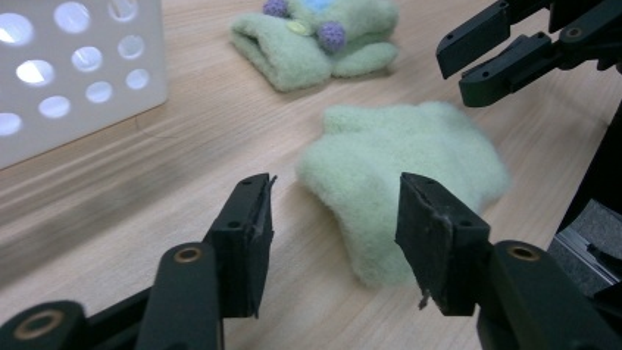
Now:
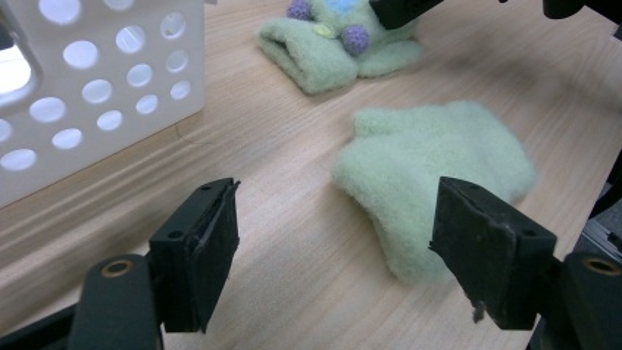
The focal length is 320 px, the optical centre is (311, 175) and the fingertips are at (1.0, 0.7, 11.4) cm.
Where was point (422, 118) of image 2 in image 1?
[394, 117]
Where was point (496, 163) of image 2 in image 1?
[467, 165]
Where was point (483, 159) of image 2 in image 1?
[453, 160]
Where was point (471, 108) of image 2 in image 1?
[444, 108]
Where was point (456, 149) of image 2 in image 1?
[426, 149]
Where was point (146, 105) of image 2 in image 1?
[98, 93]
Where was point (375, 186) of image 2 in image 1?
[338, 183]
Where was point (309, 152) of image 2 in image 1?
[276, 149]
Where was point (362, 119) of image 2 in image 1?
[331, 116]
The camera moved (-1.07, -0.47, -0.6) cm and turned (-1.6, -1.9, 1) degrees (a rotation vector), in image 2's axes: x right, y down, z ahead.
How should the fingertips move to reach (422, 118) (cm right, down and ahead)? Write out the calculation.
Match in image 1: (394, 117)
Lens distortion: small
Without the rotation = (394, 117) rotated by (1.6, 1.9, -1) degrees = (405, 106)
Shift in x = 405 - 422 = -17 px
Pixels from centre = 405 - 311 = 94 px
Depth = (focal length * move right - pixels from centre * move ahead) / shift = (320 * (-1.07) - 94 * (-0.6)) / (-17) = (-342.4 - (-56.4)) / (-17) = -286 / (-17) = 16.8 cm
Right of the camera = (x - centre x) * depth / focal length = (422 - 311) * 16.8 / 320 = 5.8 cm
Down from the camera = (y - centre y) * depth / focal length = (118 - 175) * 16.8 / 320 = -3.0 cm
From the fingertips = (right, down, depth) - fingertips = (5.8, -3.0, 16.8) - (1.0, 0.7, 11.4) = (4.8, -3.7, 5.4) cm
Is that point where the fingertips would close? no
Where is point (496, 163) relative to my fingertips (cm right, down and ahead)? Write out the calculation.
Match in image 1: (467, 165)
Lens distortion: small
Without the rotation = (467, 165) rotated by (1.6, 1.9, -1) degrees = (480, 153)
Shift in x = 480 - 496 = -16 px
Pixels from centre = 480 - 311 = 169 px
Depth = (focal length * move right - pixels from centre * move ahead) / shift = (320 * (-1.07) - 169 * (-0.6)) / (-16) = (-342.4 - (-101.4)) / (-16) = -241 / (-16) = 15.1 cm
Right of the camera = (x - centre x) * depth / focal length = (496 - 311) * 15.1 / 320 = 8.7 cm
Down from the camera = (y - centre y) * depth / focal length = (163 - 175) * 15.1 / 320 = -0.6 cm
From the fingertips = (right, down, depth) - fingertips = (8.7, -0.6, 15.1) - (1.0, 0.7, 11.4) = (7.7, -1.3, 3.7) cm
Is that point where the fingertips would close? no
